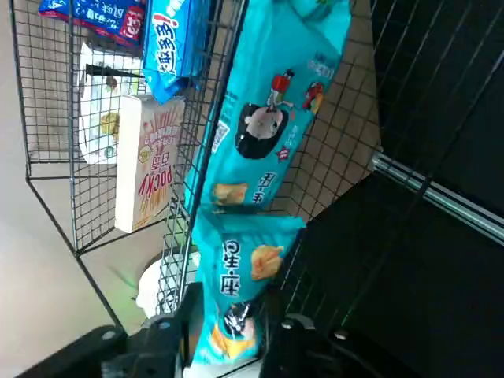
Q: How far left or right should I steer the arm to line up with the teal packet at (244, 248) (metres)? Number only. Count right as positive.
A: +0.004
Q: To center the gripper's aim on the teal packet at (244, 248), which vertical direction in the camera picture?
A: up
